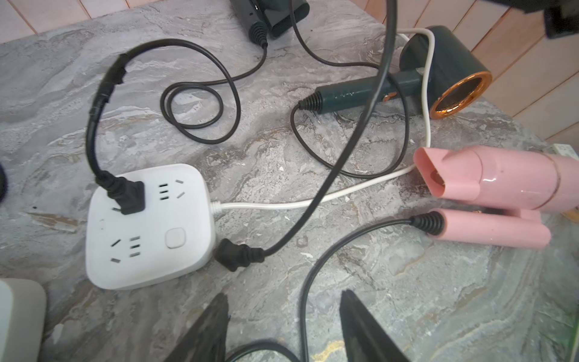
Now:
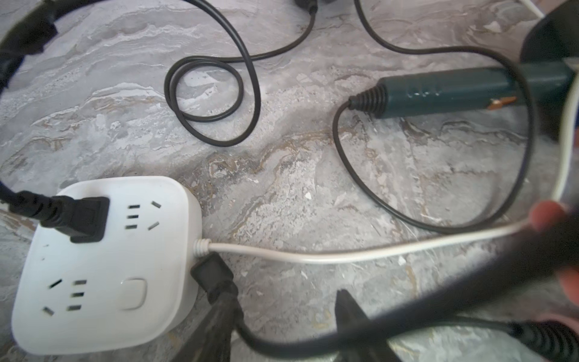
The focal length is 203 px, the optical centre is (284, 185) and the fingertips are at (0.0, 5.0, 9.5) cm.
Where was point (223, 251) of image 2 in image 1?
[231, 208]
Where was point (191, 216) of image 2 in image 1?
[205, 187]
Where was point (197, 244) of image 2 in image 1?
[213, 204]
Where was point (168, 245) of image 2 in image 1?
[194, 205]
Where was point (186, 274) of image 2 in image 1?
[211, 221]
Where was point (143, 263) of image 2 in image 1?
[178, 219]
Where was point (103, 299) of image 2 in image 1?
[155, 245]
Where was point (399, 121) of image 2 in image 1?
[333, 115]
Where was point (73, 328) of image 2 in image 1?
[137, 266]
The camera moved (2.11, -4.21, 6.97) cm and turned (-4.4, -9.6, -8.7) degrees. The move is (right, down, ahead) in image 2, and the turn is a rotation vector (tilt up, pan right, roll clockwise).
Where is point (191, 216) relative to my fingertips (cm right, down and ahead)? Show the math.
Match in image 1: (205, 187)
Lens distortion: small
Corrected for the turn = (205, 187) rotated by (4.4, 9.6, 8.7) degrees = (243, 163)
Disparity in y = 163 − 216 = -53 px
Pixels from centre = 163 − 185 = -22 px
Depth = (focal length × move down − pixels from centre × move ahead) ÷ disparity = (203 × (-4.21) − (-22) × 6.97) ÷ (-53) = (-854.63 − (-153.34)) ÷ (-53) = -701.29 ÷ (-53) = 13.2 cm
Right of the camera = (x − centre x) × depth ÷ focal length = (191 − 284) × 13.2 ÷ 203 = -6.0 cm
Down from the camera = (y − centre y) × depth ÷ focal length = (216 − 185) × 13.2 ÷ 203 = 2.0 cm
Offset = (right, down, depth) − fingertips = (-6.0, 2.0, 13.2) − (0.0, 5.0, 9.5) = (-6.0, -3.0, 3.7) cm
Between the fingers? no
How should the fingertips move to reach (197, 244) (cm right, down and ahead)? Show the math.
Match in image 1: (213, 204)
Lens distortion: small
Corrected for the turn = (213, 204) rotated by (4.4, 9.6, 8.7) degrees = (249, 180)
Disparity in y = 180 − 244 = -64 px
Pixels from centre = 180 − 185 = -5 px
Depth = (focal length × move down − pixels from centre × move ahead) ÷ disparity = (203 × (-4.21) − (-5) × 6.97) ÷ (-64) = (-854.63 − (-34.85)) ÷ (-64) = -819.78 ÷ (-64) = 12.8 cm
Right of the camera ≈ -5.4 cm
Down from the camera ≈ 3.5 cm
Offset = (right, down, depth) − fingertips = (-5.4, 3.5, 12.8) − (0.0, 5.0, 9.5) = (-5.4, -1.5, 3.3) cm
Between the fingers? no
